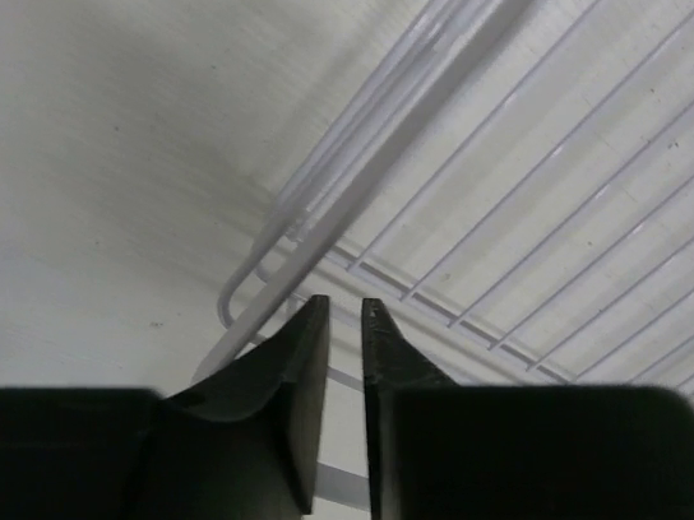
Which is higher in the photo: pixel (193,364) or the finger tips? In the photo, the finger tips appear higher than pixel (193,364).
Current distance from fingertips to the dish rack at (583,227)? Distance is 15.1 cm.
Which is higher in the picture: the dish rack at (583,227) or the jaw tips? The dish rack at (583,227) is higher in the picture.
